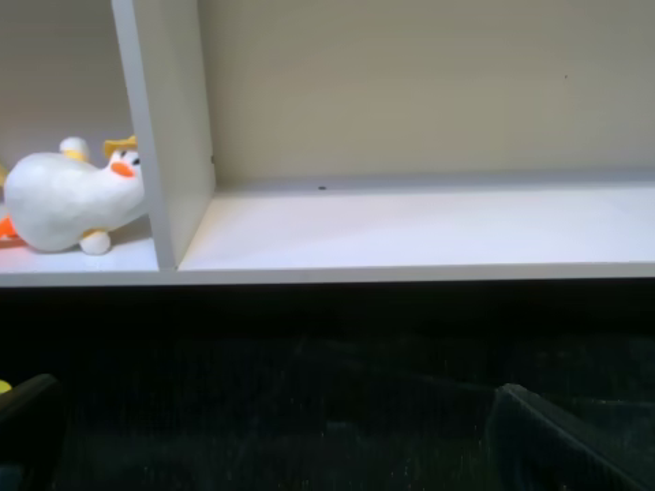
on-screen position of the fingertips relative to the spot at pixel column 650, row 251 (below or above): below
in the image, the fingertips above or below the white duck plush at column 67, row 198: below
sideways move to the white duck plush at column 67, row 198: left: 16.9 centimeters
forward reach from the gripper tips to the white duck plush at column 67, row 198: 21.3 centimeters
